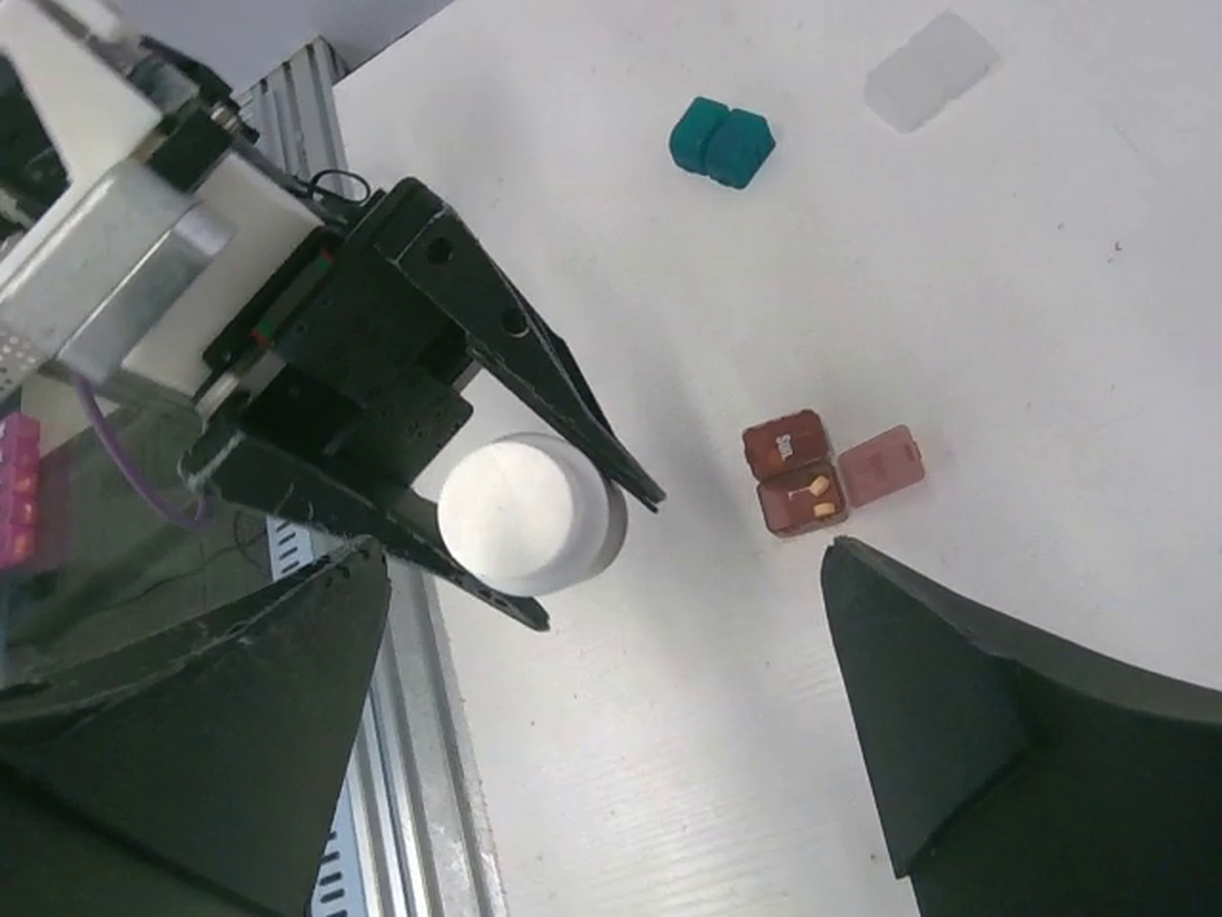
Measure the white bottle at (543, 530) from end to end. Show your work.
Actual span ≈ 4.9 cm
Opposite edges: (467, 457), (591, 576)
Span in the image = √((591 - 467)² + (576 - 457)²) = 172 px
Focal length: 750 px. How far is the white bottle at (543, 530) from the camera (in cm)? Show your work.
Distance from the camera = focal length × actual span / span in the image = 750 × 4.9 / 172 = 21.4 cm
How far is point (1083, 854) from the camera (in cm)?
7.0
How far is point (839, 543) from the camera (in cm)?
14.4
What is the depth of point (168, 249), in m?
0.147
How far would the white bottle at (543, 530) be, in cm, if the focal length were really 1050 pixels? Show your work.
Distance from the camera = focal length × actual span / span in the image = 1050 × 4.9 / 172 = 29.9 cm
